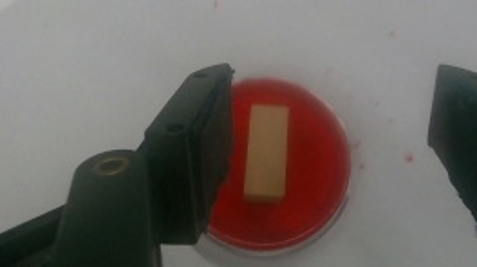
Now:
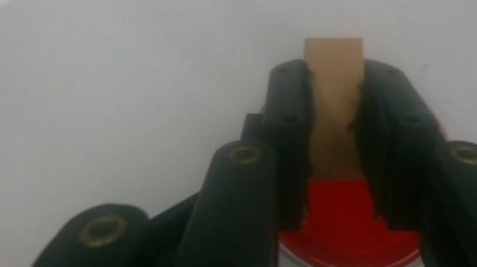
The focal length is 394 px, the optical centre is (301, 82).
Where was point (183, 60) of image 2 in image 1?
[114, 84]
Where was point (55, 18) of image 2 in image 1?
out of view
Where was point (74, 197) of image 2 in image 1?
[21, 213]
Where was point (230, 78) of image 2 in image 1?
[158, 96]
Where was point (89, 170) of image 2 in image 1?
[33, 188]
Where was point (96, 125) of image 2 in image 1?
[38, 148]
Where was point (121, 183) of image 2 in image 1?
[64, 196]
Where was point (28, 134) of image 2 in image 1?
out of view
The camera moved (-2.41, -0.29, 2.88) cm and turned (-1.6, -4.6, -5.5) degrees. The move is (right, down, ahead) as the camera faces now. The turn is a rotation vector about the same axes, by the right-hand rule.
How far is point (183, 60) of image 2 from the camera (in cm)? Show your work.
Same point in image 1: (114, 84)
Lens distortion: small
With the camera's turn undone = (114, 84) rotated by (1.6, 4.6, 5.5) degrees = (152, 57)
Disparity in x = 152 - 183 = -31 px
Pixels from centre = 152 - 301 = -149 px
Depth = (focal length * move right - pixels from centre * move ahead) / disparity = (394 * (-2.41) - (-149) * 2.88) / (-31) = (-949.54 - (-429.12)) / (-31) = -520.42 / (-31) = 16.8 cm
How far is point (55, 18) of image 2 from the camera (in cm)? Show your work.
Same point in image 1: out of view, so can't triangulate
Depth: about 16.8 cm
